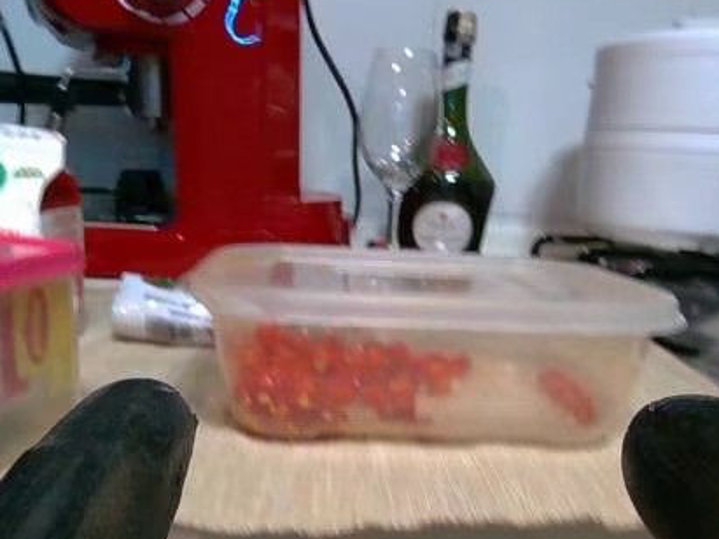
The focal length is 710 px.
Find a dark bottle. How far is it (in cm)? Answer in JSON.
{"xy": [443, 212], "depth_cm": 67.8}
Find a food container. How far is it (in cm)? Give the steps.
Position in the image: (338, 342)
Edges: (217, 340), (642, 351)
Span in the image = √((642 - 217)² + (351 - 340)²) = 425 px
Physical span ≈ 15.7 cm
Depth = focal length × physical span / span in the image = 710 × 15.7 / 425 = 26.2 cm
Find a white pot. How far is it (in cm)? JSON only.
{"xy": [704, 76], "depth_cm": 56.0}
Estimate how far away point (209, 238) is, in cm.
57.1
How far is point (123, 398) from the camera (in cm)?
8.7
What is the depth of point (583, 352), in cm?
26.1
